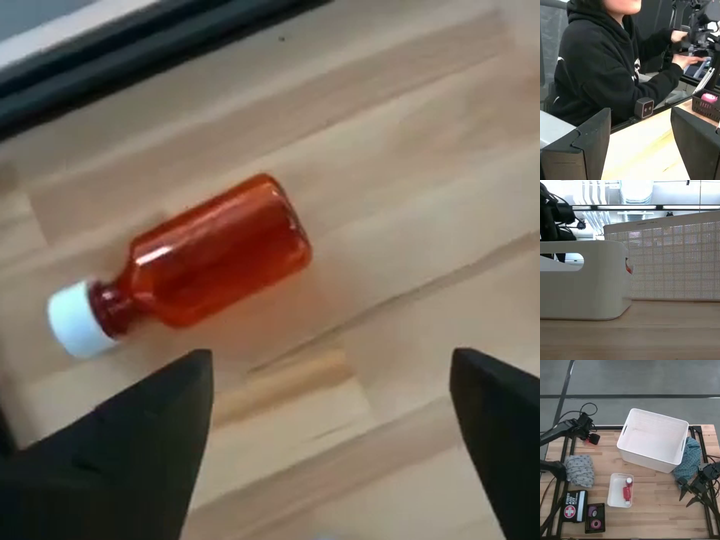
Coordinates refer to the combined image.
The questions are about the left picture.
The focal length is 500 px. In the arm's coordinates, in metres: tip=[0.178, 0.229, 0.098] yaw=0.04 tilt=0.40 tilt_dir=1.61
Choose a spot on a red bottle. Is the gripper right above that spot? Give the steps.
Red bottle: pixel (191, 271)
Going straight down, the gripper lands at: (314, 335)
Gap right in the image ≈ -0.050 m
Gap up in the image ≈ 0.027 m
Image right, in the arm's axes = (cos(yaw), sin(yaw)) = (cos(0.04), sin(0.04)) = (0.999, 0.040)
Image up, in the arm's axes = (-sin(yaw), cos(yaw)) = (-0.040, 0.999)
Move = gap right * image right + gap up * image up = -0.050 * (0.999, 0.040) + 0.027 * (-0.040, 0.999) = (-0.051, 0.025) m
Target = tip + move = (0.178, 0.229) + (-0.051, 0.025) = (0.127, 0.254) m
Distance to move = sqrt((-0.051)^2 + 0.025^2) = 0.057 m
Lined up (within 0.02 m)? 0.057 >= 0.02, so no
